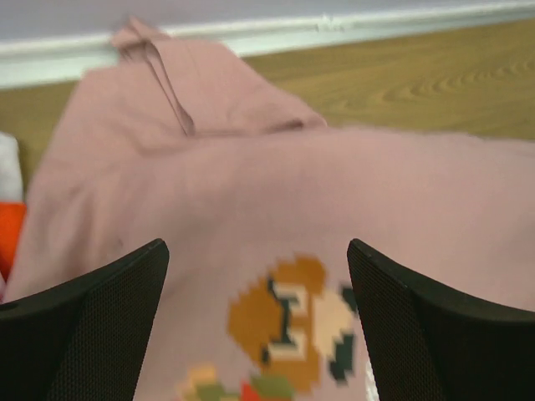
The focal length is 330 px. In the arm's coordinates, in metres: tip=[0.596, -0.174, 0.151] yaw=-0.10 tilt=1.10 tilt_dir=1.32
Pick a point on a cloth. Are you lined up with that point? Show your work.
Cloth: pixel (177, 148)
Going straight down, the gripper lands at: (222, 256)
Error right in the image ≈ -0.039 m
Error up in the image ≈ 0.085 m
Image right, in the arm's axes = (cos(yaw), sin(yaw)) = (cos(-0.10), sin(-0.10)) = (0.995, -0.100)
Image up, in the arm's axes = (-sin(yaw), cos(yaw)) = (0.100, 0.995)
Move = error right × image right + error up × image up = -0.039 × (0.995, -0.100) + 0.085 × (0.100, 0.995) = (-0.030, 0.088) m
Goal = tip + move = (0.596, -0.174) + (-0.030, 0.088) = (0.566, -0.086) m
Distance to move = √((-0.030)² + 0.088²) = 0.093 m
Lined up (within 0.02 m)? 0.093 ≥ 0.02, so no
